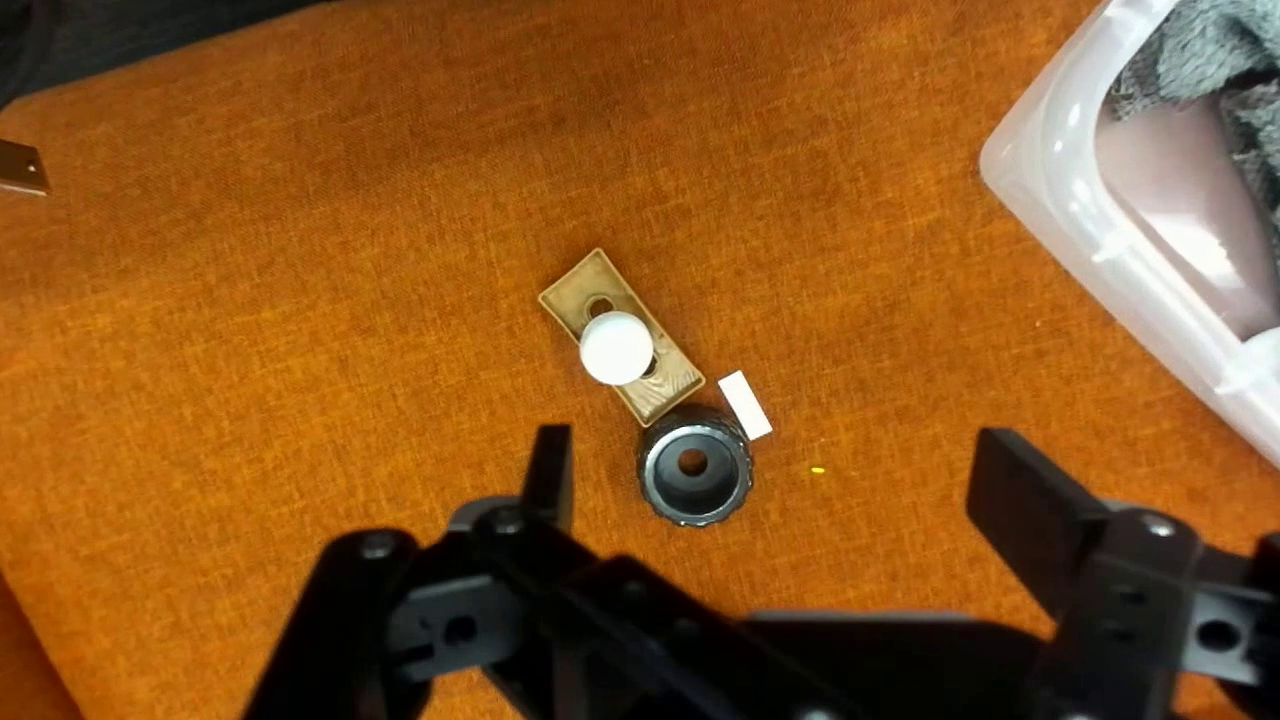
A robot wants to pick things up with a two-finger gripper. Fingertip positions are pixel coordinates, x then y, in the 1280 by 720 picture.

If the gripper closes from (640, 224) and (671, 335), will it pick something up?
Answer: No

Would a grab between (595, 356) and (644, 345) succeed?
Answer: No

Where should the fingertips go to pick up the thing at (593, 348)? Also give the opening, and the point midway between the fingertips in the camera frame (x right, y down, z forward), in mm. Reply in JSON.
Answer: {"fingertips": [[562, 332], [672, 354]], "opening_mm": 58, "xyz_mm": [-12, -10, 381]}

